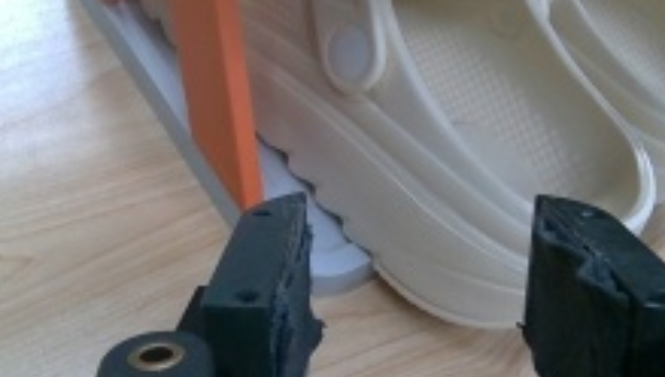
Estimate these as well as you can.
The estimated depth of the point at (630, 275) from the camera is 79 mm.
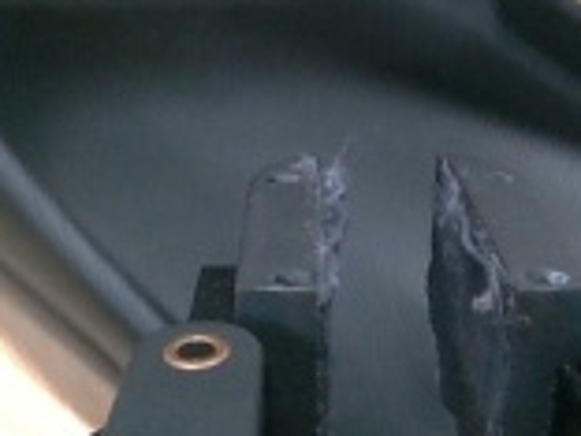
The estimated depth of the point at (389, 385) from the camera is 130 mm.
